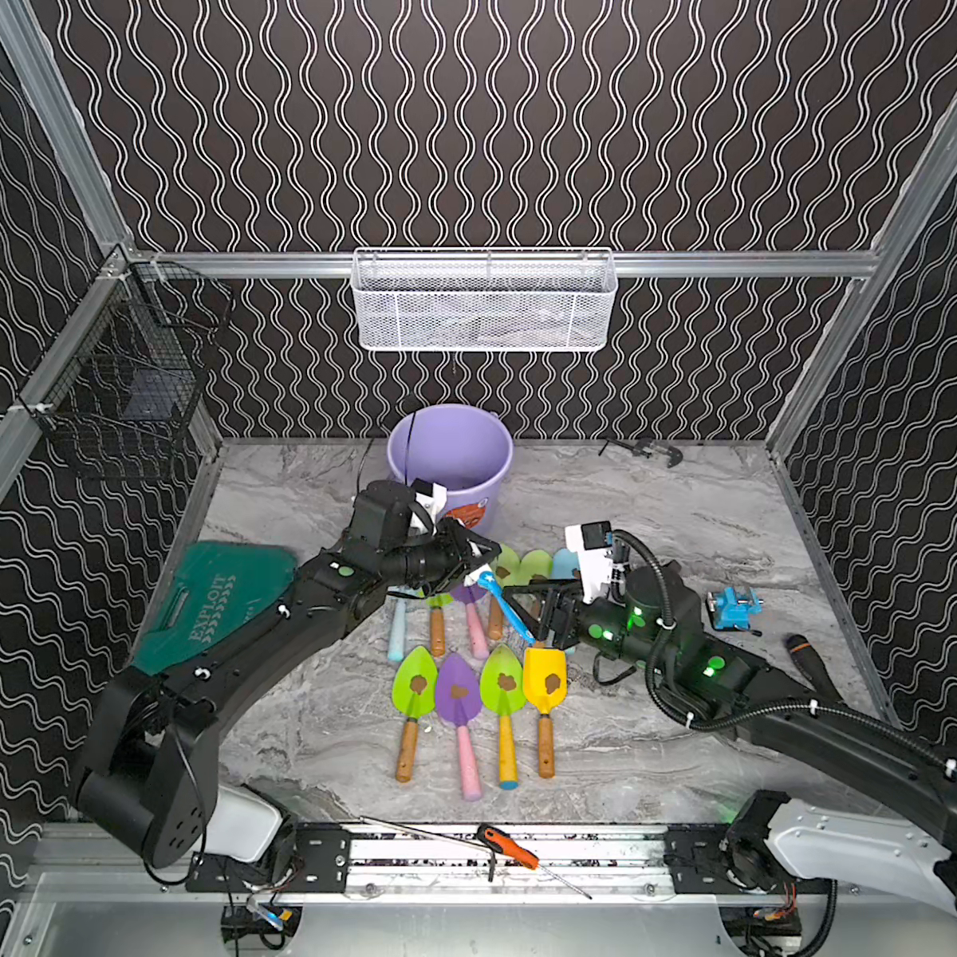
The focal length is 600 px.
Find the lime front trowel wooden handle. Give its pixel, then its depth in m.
(415, 683), 0.905 m
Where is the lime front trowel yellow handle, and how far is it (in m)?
(502, 680), 0.907 m
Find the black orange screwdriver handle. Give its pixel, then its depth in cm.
(802, 658), 90.9 cm
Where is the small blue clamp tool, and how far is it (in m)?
(734, 605), 0.928 m
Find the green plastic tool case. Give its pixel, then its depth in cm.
(214, 576), 96.9 cm
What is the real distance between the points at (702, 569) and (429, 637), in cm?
49.2
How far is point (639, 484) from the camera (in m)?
1.167
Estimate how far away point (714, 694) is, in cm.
56.6
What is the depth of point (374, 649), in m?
0.945
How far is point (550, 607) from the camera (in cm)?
66.3
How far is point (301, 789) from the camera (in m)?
0.820
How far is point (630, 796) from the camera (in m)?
0.817
